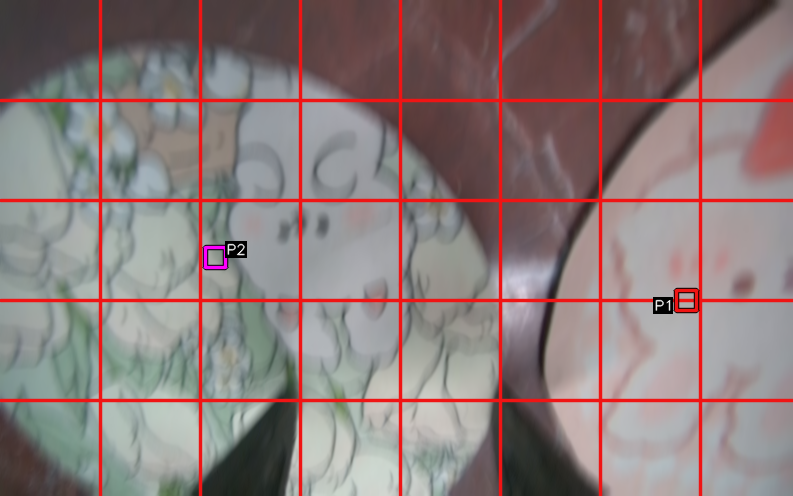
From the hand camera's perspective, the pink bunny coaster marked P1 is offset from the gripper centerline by 39 millimeters up.
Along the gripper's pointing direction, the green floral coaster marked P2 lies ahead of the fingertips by 8 millimeters.
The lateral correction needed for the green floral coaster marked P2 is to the left.
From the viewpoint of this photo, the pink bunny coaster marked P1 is 79 millimeters away.
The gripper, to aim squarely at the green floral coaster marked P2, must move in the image up.
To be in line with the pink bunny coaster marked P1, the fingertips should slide 84 millimeters right.
